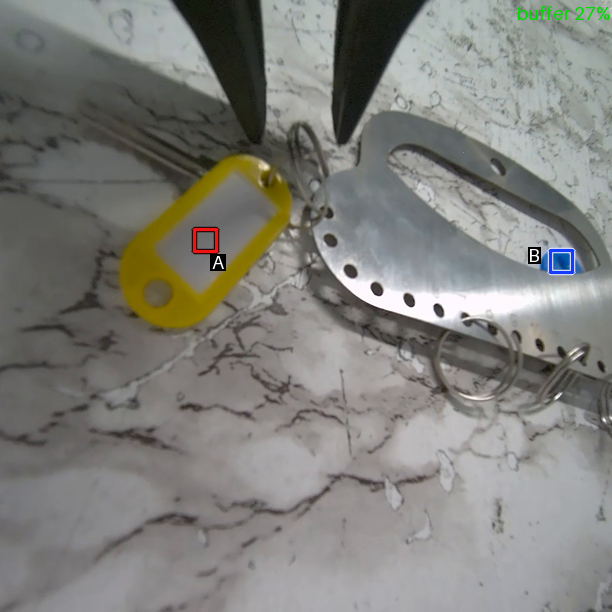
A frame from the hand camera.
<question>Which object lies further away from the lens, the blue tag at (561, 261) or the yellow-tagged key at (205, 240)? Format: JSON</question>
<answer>{"result": "blue tag"}</answer>
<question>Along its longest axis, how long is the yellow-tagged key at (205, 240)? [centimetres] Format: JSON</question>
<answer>{"result_cm": 4.9}</answer>
